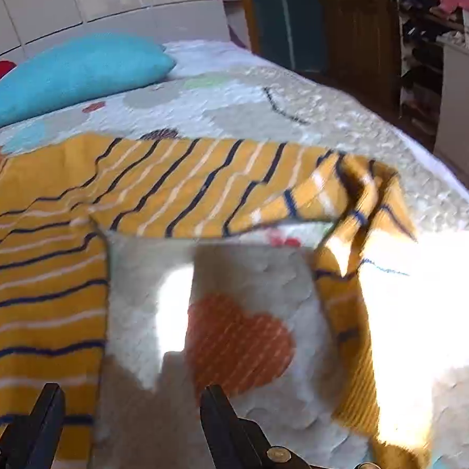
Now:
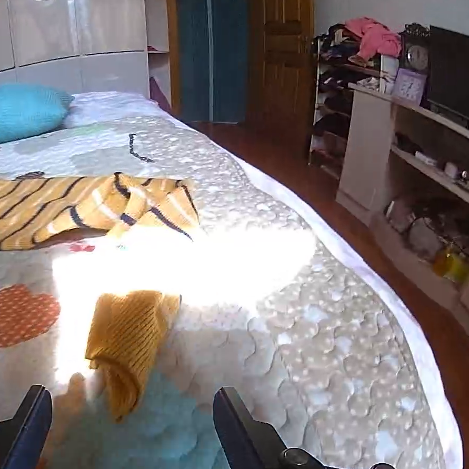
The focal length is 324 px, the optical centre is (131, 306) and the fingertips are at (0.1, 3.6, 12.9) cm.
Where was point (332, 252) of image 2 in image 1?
out of view
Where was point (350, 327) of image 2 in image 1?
out of view
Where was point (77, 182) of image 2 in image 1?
[237, 147]
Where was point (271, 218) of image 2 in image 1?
[455, 213]
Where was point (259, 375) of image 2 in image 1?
out of view
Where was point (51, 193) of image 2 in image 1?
[209, 160]
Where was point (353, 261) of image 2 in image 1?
out of view
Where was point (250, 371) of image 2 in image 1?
out of view
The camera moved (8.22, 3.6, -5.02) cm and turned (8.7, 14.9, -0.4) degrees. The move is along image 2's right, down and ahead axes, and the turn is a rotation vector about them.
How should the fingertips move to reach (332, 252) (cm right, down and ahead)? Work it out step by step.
In image 1: out of view, so can't triangulate
Depth ≈ 22.9 cm
Right of the camera ≈ 16.7 cm
Down from the camera ≈ -4.5 cm
Offset = (right, down, depth) - fingertips = (16.7, -4.5, 22.9) - (0.1, 3.6, 12.9) = (16.6, -8.1, 10.0) cm
Would closing now pinch that exact spot? no
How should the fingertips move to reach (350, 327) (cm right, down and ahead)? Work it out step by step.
In image 1: out of view, so can't triangulate
Depth ≈ 17.3 cm
Right of the camera ≈ 14.0 cm
Down from the camera ≈ 1.3 cm
Offset = (right, down, depth) - fingertips = (14.0, 1.3, 17.3) - (0.1, 3.6, 12.9) = (13.9, -2.3, 4.4) cm
Would closing now pinch that exact spot? no
